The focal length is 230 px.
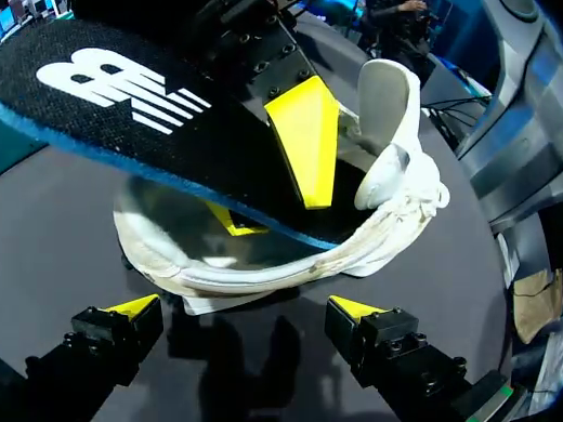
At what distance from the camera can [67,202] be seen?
0.553 feet

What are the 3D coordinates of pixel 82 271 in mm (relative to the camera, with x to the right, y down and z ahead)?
(-183, 55, 148)

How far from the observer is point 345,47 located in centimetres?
42.2

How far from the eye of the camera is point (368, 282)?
0.195m

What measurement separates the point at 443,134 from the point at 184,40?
953 millimetres

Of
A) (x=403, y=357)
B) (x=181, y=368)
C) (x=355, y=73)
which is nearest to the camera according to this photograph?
(x=403, y=357)

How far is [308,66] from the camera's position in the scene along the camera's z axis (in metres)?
0.078

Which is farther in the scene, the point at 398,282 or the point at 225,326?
the point at 398,282

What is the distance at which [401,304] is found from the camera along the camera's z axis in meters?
0.191

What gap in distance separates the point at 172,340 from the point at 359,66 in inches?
20.57

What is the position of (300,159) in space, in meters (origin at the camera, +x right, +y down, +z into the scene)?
(0.006, -0.017, 0.073)

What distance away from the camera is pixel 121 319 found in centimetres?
6.0

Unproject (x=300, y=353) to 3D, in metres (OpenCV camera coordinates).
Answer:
(0.018, 0.115, 0.160)

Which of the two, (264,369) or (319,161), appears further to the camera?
(264,369)

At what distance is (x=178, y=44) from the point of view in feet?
0.270

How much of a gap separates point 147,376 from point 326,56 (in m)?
0.538

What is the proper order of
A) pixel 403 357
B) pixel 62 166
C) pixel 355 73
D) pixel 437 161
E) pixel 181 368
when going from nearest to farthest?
pixel 403 357 < pixel 181 368 < pixel 62 166 < pixel 437 161 < pixel 355 73

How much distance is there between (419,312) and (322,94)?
0.226 m

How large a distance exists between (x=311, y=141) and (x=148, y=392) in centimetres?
21.2

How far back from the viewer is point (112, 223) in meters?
0.173

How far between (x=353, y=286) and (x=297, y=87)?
17.0 cm

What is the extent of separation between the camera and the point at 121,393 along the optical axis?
4.35 inches

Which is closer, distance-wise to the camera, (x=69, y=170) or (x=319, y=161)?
(x=319, y=161)
